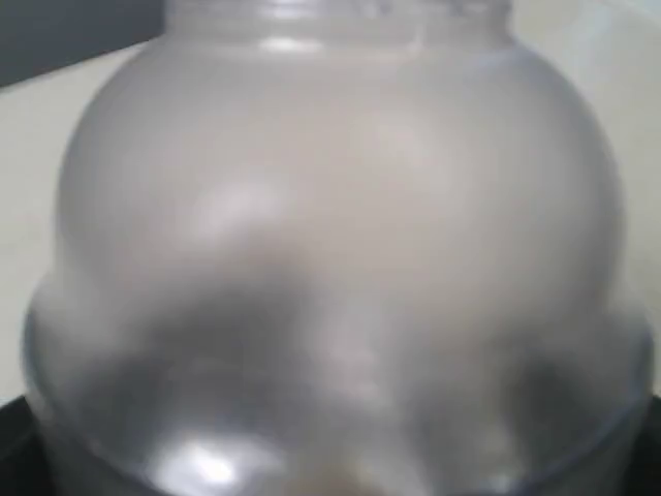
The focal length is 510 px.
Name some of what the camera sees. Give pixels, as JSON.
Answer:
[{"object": "frosted dome", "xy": [331, 207]}]

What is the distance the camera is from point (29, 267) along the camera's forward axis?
1.149 feet

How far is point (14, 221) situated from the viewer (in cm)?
37.2

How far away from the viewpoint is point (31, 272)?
348 mm

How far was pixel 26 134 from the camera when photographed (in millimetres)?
440
